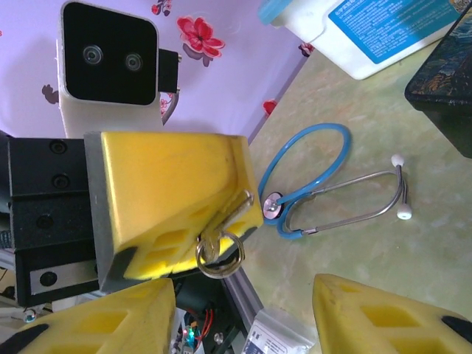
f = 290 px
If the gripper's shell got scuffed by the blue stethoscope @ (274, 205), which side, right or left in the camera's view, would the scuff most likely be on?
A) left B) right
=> B
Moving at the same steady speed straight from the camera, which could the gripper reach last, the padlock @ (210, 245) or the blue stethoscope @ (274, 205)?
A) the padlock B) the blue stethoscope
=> B
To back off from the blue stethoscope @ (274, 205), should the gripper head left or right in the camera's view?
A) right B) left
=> B
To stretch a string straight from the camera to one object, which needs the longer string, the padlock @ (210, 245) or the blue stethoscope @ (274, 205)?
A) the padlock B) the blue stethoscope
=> B
